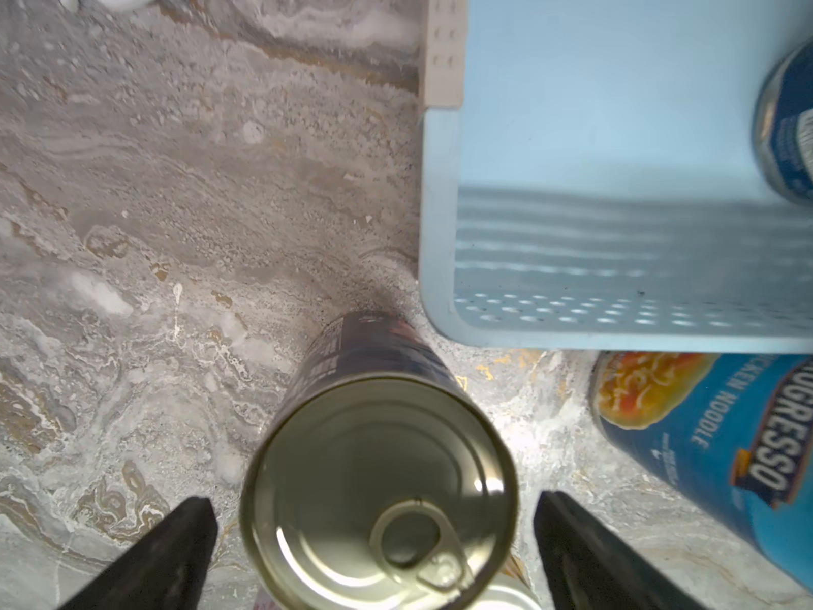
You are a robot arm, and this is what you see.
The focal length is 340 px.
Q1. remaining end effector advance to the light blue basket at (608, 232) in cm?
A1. 12.2 centimetres.

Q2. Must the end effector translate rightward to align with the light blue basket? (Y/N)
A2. Y.

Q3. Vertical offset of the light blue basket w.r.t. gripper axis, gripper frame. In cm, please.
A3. 4.0 centimetres up.

